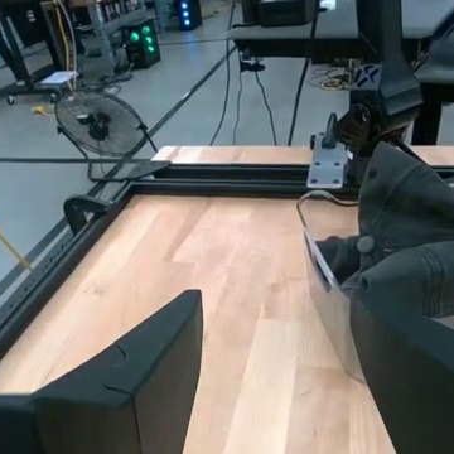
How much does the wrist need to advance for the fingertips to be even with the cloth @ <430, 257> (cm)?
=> 17.8 centimeters.
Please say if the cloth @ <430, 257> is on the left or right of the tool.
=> Right.
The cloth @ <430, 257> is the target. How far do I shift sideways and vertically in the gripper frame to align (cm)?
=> Right 13.4 centimeters and down 6.5 centimeters.
